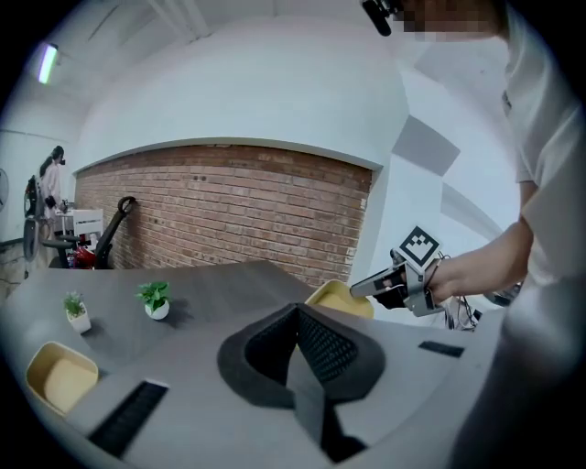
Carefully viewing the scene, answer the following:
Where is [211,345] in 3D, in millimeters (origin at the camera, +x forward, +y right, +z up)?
(230, -177, -243)

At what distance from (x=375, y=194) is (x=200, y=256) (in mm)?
1189

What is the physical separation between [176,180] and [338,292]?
1.213 m

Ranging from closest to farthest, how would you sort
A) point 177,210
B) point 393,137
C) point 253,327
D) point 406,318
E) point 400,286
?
1. point 253,327
2. point 400,286
3. point 393,137
4. point 406,318
5. point 177,210

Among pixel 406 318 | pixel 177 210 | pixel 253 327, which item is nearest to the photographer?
pixel 253 327

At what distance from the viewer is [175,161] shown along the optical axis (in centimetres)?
78.2

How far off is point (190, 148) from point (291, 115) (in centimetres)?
74.6

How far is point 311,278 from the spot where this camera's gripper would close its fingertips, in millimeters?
795

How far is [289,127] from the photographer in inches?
24.14

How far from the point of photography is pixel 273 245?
33.10 inches

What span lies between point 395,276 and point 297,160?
776 mm

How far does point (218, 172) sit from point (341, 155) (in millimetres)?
756

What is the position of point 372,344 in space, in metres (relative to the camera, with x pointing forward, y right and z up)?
(0.049, 0.037, -0.051)

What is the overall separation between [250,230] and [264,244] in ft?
0.395

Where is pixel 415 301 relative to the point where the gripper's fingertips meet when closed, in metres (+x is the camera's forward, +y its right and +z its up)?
(0.073, 0.209, -0.064)

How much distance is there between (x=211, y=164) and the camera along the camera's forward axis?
78.2cm

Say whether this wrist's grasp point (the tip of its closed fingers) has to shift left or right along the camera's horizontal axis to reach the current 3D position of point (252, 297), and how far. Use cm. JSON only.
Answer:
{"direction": "left", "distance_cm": 14.9}

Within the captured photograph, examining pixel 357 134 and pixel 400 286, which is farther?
pixel 357 134

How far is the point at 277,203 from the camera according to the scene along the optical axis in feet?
2.643

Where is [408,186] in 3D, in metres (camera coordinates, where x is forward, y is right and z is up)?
(0.570, 0.602, 0.255)

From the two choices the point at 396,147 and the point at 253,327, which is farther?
the point at 396,147

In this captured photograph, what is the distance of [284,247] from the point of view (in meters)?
0.840

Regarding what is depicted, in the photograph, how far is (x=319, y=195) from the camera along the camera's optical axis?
2.592 ft

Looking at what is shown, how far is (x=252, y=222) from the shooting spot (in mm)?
825

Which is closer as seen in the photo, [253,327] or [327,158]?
[253,327]

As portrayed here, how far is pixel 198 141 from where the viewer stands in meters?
0.677

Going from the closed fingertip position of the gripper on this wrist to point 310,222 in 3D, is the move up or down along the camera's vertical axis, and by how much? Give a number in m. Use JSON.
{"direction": "up", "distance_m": 0.133}
